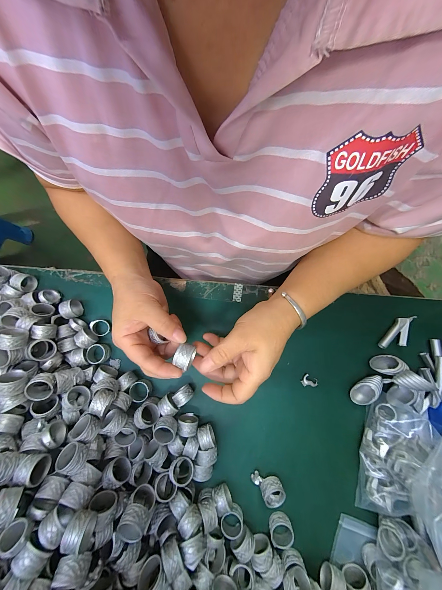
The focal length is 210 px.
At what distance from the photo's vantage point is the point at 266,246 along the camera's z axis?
21.6 cm

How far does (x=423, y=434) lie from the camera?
0.246 metres

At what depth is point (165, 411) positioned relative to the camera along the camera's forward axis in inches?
10.76

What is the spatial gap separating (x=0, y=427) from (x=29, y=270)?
223 mm

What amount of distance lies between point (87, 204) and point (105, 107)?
0.153 metres

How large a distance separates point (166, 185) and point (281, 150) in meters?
0.102

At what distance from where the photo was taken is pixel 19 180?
1.143 m

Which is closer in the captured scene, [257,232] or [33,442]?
[257,232]

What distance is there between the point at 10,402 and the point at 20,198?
1374 mm

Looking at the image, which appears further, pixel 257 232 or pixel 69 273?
pixel 69 273

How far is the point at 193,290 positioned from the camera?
323mm

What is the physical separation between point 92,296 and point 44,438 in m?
0.185

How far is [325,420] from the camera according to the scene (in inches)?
11.09

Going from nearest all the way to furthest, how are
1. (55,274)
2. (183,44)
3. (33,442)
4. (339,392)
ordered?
1. (183,44)
2. (33,442)
3. (339,392)
4. (55,274)

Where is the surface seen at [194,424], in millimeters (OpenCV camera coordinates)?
(-35, 171, 275)

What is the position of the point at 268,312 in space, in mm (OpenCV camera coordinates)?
(48, 17, 208)

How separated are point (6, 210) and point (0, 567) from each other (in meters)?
1.432

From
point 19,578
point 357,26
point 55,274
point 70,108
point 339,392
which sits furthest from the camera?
point 55,274

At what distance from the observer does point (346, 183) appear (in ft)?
0.482

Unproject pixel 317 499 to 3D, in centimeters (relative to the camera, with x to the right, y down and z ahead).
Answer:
(12.4, 26.4, 26.9)

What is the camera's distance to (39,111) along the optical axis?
14.4 cm

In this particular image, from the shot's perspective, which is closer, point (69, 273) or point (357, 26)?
point (357, 26)

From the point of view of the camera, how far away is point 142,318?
0.217m
